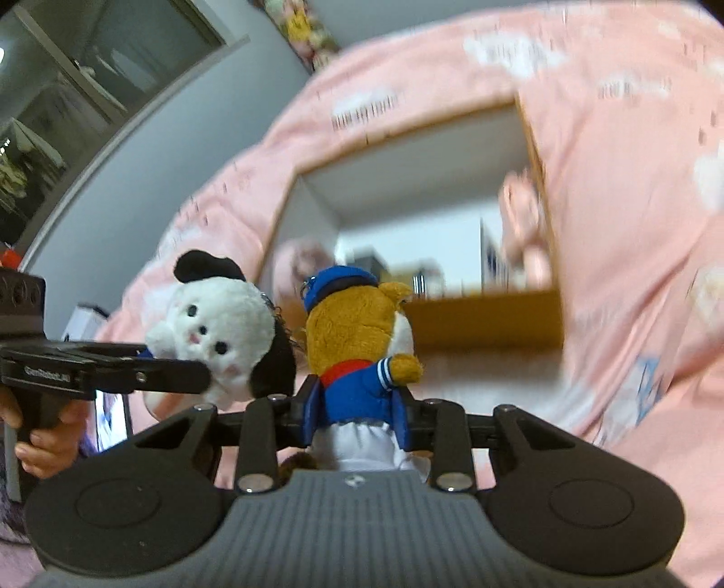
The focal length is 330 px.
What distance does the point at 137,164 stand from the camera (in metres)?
1.235

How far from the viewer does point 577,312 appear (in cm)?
25.0

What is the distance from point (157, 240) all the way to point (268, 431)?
1.628 meters

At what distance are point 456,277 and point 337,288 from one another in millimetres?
209

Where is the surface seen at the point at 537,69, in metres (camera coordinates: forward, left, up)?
(0.486, -0.363, 0.471)

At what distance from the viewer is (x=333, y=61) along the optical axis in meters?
1.083

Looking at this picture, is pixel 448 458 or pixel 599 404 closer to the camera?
pixel 448 458

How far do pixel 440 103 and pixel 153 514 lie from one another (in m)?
0.650

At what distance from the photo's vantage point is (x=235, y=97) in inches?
61.41

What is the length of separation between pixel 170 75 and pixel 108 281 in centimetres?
118.7

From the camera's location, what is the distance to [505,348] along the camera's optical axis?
0.940ft

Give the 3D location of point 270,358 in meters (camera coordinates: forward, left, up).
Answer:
(0.199, 0.052, -0.032)

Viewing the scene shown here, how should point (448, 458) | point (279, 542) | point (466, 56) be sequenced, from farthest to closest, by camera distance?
point (466, 56) → point (448, 458) → point (279, 542)

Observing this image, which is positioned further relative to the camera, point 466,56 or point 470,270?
point 466,56

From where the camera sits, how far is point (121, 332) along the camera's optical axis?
429 millimetres

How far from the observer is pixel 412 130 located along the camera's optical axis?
0.340 m

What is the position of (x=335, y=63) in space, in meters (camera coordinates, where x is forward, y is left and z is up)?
(1.048, 0.079, 0.912)

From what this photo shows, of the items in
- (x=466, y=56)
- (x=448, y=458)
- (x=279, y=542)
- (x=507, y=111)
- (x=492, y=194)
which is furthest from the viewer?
(x=466, y=56)

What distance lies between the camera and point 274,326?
8.07 inches

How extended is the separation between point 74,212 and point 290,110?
101.8 centimetres

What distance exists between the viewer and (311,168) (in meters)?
0.423

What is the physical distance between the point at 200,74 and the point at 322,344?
1933mm

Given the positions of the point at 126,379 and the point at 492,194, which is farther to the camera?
the point at 492,194
